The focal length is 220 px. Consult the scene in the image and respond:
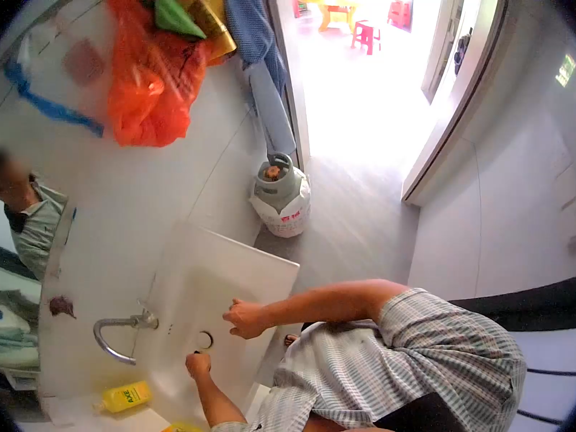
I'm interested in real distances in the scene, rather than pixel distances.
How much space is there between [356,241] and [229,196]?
969 mm

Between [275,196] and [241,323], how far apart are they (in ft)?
2.25

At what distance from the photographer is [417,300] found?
263 millimetres

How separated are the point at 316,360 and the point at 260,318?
17.5 cm

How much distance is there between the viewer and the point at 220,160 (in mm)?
897

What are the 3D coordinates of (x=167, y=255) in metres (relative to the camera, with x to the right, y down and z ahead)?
(-0.427, 0.138, 0.696)

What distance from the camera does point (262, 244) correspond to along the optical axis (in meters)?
1.55

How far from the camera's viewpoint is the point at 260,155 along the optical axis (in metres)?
1.15

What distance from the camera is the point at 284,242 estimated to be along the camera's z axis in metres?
1.62

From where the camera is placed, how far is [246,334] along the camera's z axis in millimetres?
454

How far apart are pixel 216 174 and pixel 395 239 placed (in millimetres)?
1286

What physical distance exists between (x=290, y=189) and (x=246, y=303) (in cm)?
68.0

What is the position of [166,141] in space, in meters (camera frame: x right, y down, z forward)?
(-0.291, -0.179, 0.453)

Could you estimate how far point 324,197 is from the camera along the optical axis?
173.4 cm

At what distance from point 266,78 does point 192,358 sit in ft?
3.54

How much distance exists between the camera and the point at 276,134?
1.06 m

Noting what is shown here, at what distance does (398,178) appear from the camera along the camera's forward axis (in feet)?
5.71

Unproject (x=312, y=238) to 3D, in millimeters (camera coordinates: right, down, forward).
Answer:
(181, 166, 1658)
